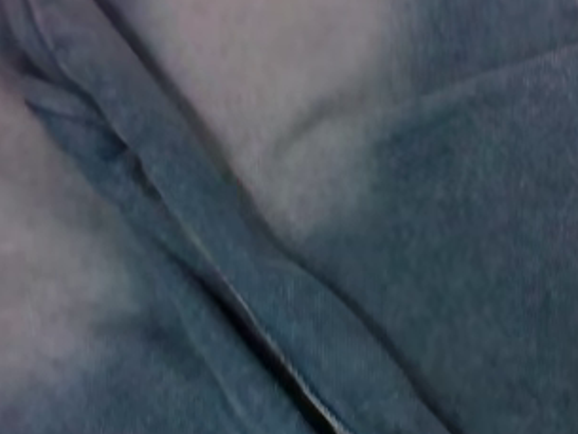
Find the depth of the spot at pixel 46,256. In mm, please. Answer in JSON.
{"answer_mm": 380}
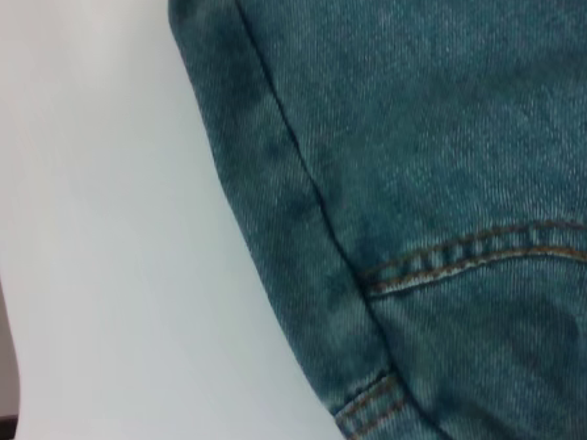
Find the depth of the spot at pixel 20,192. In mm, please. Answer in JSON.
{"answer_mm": 294}
